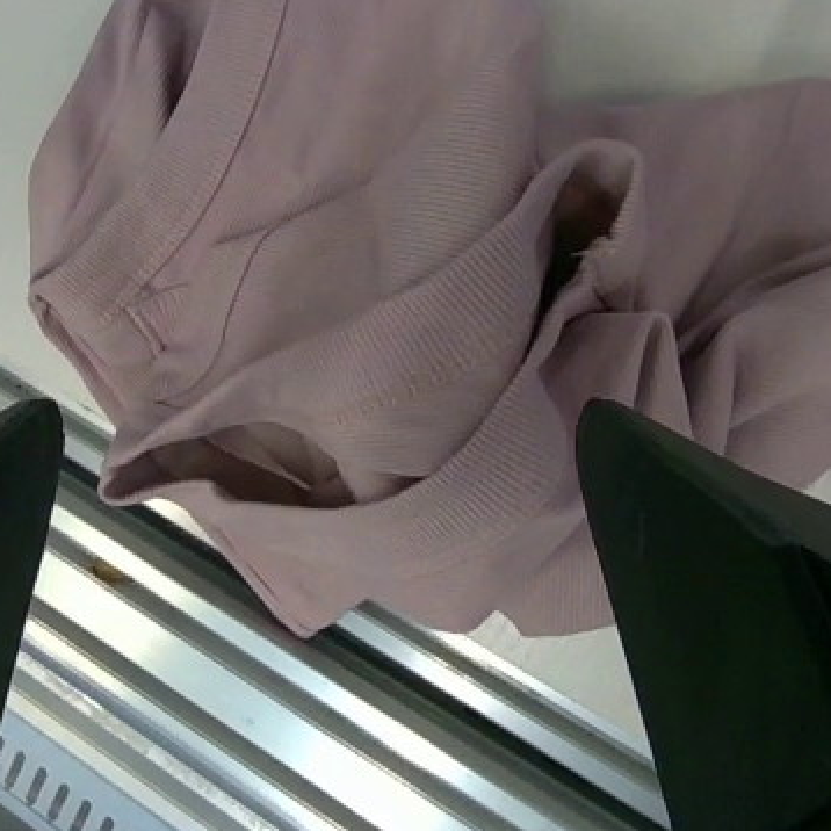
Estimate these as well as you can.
Input: tcp to the fabric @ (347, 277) along the approach axis, how far
Answer in inches. Number only.
Output: 3.6
Input: How far do I shift left or right to line up with the fabric, in inches? Number only. Use signs: + is right.
Output: 0.3
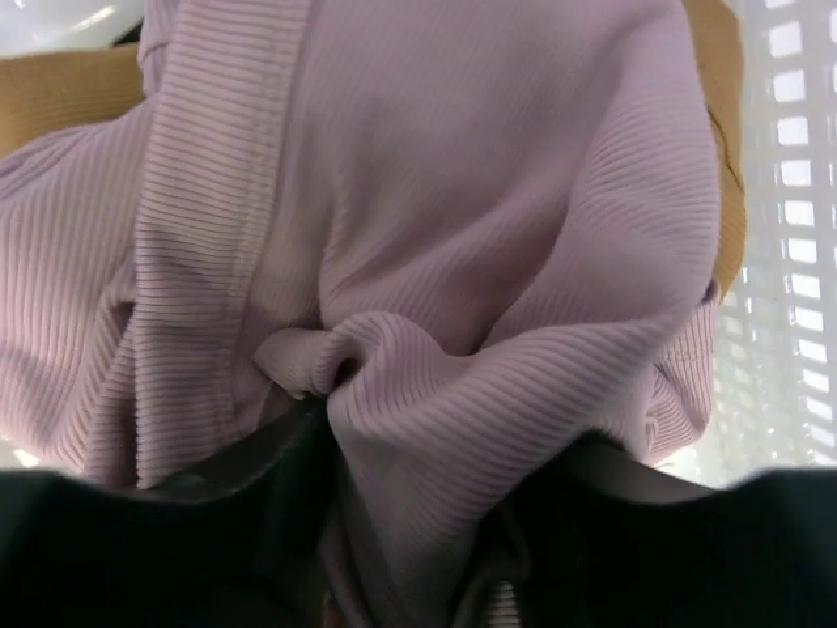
Input: How far do I shift left or right to line up with the fabric @ (428, 215), in inches? Number only. Use signs: + is right.
Output: 0.1
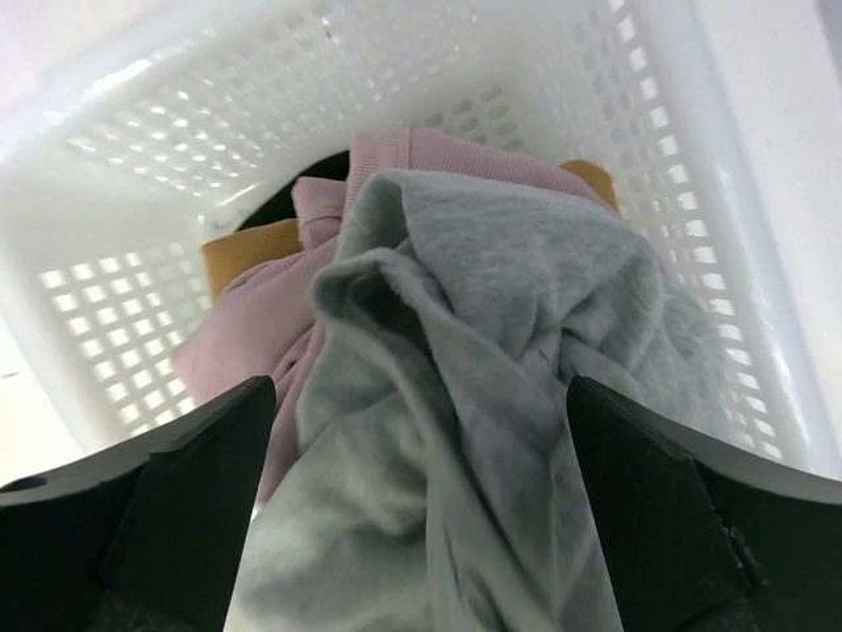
Input: How far do I shift left or right to line up with the grey garment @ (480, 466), in inches? Number only. Positive means right.
Output: 0.6
